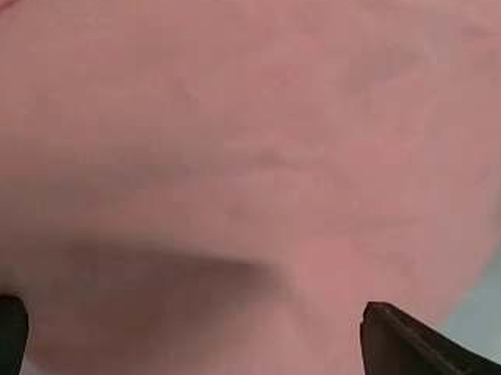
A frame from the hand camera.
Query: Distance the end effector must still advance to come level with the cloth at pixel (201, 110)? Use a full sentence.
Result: The approach-axis offset between the TCP and the cloth at pixel (201, 110) is 3.1 centimeters.
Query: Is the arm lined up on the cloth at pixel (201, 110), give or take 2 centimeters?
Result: nope
